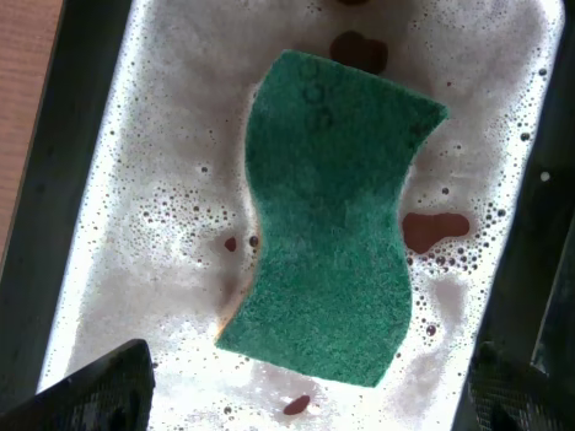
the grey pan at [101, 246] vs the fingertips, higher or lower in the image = higher
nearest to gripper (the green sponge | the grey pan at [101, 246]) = green sponge
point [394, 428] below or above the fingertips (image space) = below
